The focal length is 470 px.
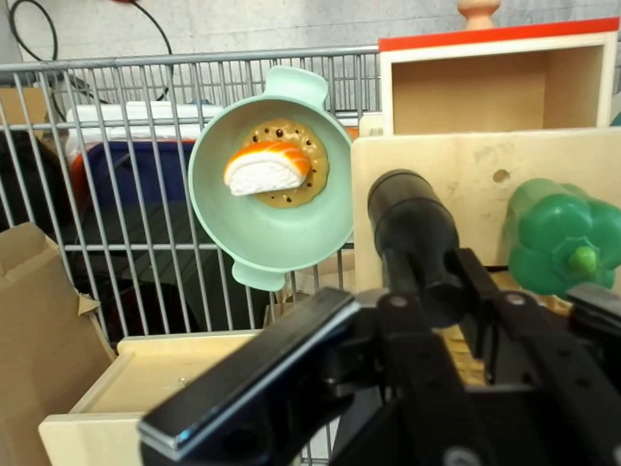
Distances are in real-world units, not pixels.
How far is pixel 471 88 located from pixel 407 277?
212 millimetres

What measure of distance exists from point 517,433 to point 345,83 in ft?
3.046

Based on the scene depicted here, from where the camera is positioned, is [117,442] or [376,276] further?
[117,442]

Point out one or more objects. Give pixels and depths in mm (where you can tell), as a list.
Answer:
- orange-and-white chunk (269, 171): 317 mm
- wire shelf (162, 59)

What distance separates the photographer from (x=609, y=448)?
6.7 cm

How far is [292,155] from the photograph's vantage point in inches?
12.38

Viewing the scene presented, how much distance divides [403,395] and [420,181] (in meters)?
0.144

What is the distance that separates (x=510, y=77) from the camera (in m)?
0.303

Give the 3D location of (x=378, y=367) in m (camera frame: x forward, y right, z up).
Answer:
(0.122, 0.018, -0.035)

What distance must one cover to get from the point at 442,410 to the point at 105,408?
0.358 metres

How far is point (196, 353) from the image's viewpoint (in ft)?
1.373

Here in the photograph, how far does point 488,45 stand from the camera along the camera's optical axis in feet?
0.736

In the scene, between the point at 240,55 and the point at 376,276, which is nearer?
the point at 376,276

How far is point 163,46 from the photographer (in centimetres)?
106.5

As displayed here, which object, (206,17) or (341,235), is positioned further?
(206,17)

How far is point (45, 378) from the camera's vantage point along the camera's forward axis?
1.287ft

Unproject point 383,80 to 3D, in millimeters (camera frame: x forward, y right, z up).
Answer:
(241, 38, 78)

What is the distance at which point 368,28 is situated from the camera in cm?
97.8
